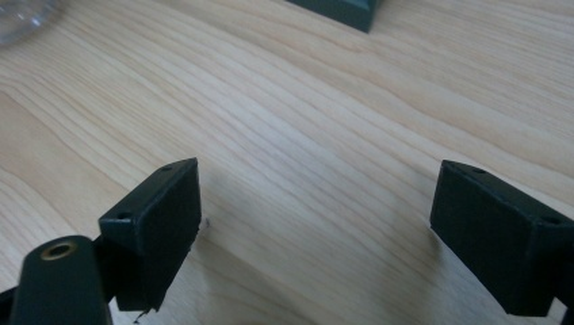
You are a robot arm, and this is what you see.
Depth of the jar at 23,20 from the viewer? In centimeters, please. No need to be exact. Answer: Maybe 16 cm.
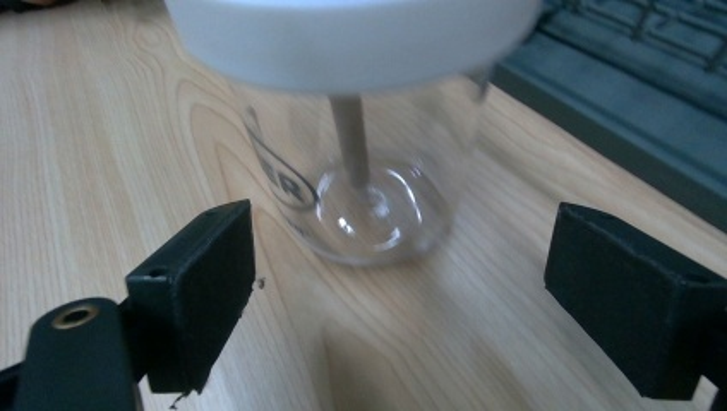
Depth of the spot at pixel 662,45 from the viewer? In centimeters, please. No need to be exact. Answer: Maybe 17 cm.
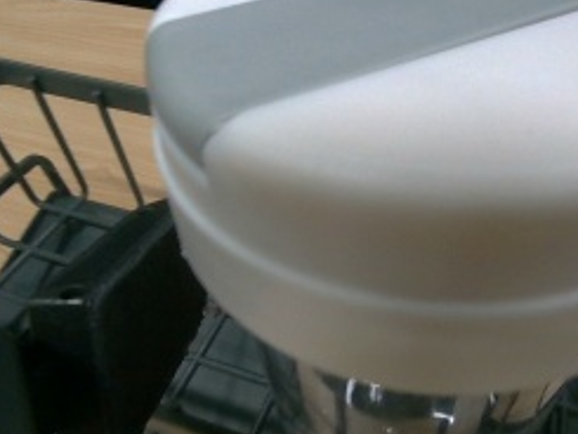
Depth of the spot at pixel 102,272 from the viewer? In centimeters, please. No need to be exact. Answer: Maybe 7 cm.
